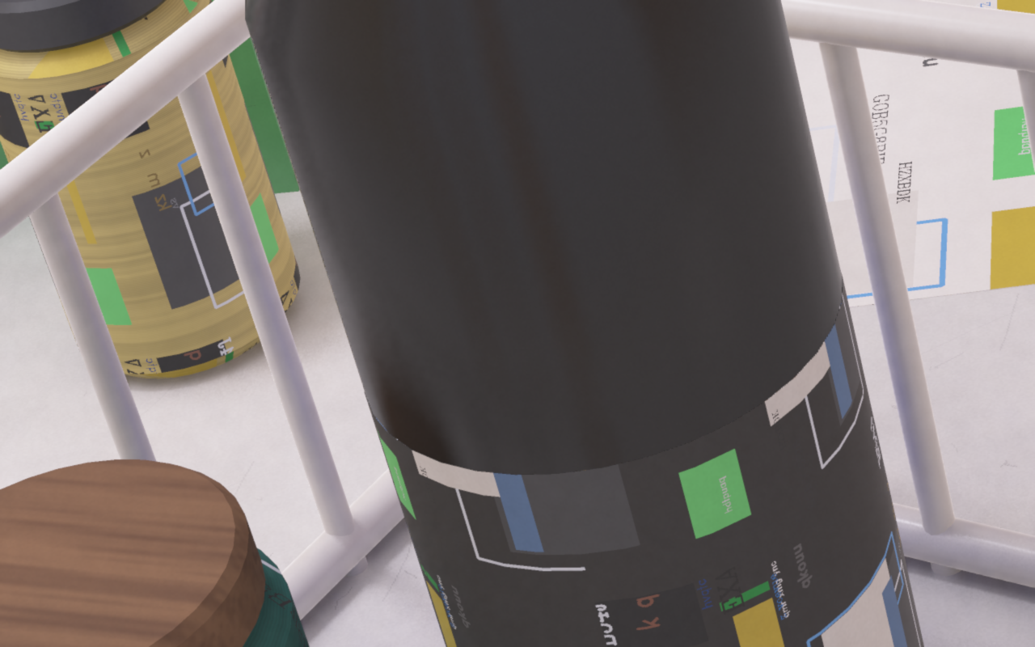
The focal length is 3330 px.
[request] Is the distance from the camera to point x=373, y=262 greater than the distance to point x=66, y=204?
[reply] No.
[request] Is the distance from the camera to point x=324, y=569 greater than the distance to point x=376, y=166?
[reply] Yes.
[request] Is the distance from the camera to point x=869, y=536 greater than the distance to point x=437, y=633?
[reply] No.
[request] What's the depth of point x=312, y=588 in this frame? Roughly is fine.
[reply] 80 centimeters.
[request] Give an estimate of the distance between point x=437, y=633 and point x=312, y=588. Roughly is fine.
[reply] 3 centimeters.
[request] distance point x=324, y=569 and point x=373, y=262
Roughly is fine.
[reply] 26 centimeters.
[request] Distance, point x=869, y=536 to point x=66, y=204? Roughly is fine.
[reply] 34 centimeters.
